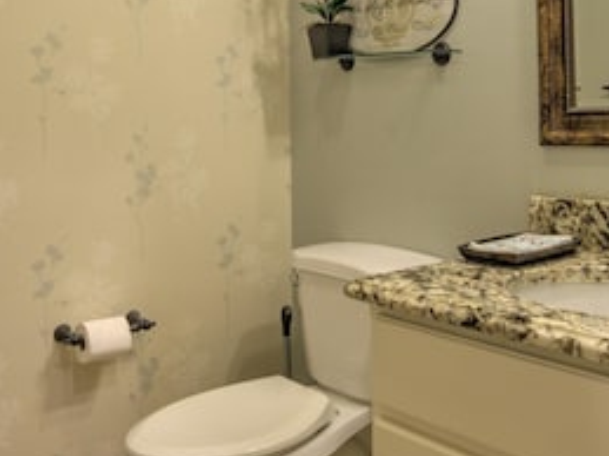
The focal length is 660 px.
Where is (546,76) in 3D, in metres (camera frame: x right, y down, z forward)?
(0.55, -0.35, 1.49)

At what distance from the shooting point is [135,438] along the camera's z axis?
59.2 inches

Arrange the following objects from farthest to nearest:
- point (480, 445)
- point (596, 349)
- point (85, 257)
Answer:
1. point (85, 257)
2. point (480, 445)
3. point (596, 349)

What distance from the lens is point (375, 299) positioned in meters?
1.19

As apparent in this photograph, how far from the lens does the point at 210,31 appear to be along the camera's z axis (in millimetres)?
1943

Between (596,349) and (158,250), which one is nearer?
(596,349)

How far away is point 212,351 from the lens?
208 cm

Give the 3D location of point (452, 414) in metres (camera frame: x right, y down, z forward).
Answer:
(0.23, 0.29, 1.11)

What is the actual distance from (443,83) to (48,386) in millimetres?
1296

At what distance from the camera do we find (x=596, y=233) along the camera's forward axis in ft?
4.73

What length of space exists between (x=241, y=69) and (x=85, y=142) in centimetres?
55

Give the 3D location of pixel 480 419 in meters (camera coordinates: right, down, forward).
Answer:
(0.27, 0.29, 1.07)

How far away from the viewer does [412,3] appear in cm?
174

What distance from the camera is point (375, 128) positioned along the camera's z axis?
1.91 metres

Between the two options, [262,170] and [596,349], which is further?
[262,170]

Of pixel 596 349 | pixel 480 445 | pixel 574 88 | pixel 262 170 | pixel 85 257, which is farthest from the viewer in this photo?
pixel 262 170

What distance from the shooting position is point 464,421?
1097 millimetres

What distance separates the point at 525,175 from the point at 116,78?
1.09m

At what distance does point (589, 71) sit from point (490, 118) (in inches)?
10.2

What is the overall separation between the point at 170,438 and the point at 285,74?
3.87 feet

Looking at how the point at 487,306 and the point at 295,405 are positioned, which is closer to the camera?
the point at 487,306

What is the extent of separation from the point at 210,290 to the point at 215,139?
0.46 meters

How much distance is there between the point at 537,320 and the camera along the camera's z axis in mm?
971
